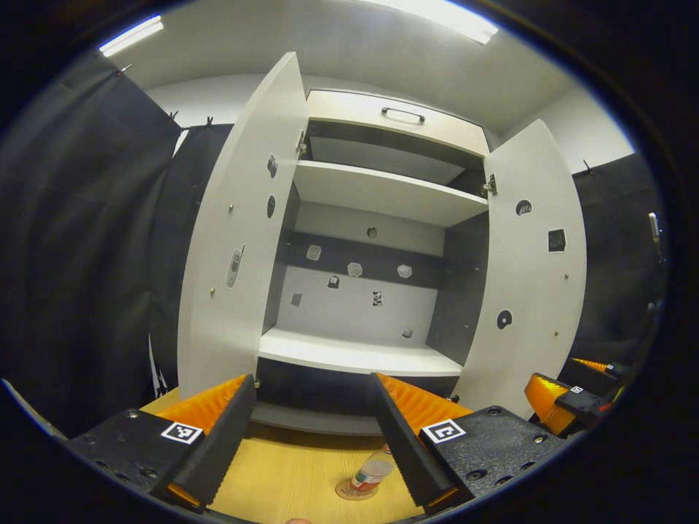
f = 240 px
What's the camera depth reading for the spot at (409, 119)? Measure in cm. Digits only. 49.6
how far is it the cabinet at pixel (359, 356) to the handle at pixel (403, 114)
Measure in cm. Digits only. 69.3
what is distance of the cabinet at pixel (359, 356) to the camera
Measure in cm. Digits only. 47.2
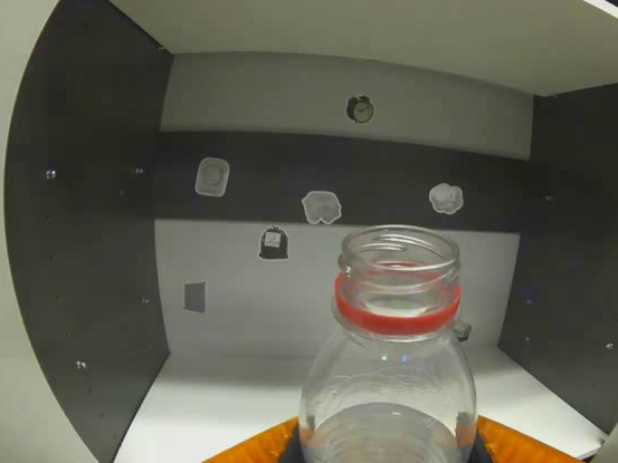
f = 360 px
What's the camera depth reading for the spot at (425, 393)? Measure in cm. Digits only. 8.3
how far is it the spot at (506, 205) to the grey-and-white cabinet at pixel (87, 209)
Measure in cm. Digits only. 48.8
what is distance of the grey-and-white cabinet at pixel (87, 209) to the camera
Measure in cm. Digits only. 25.1
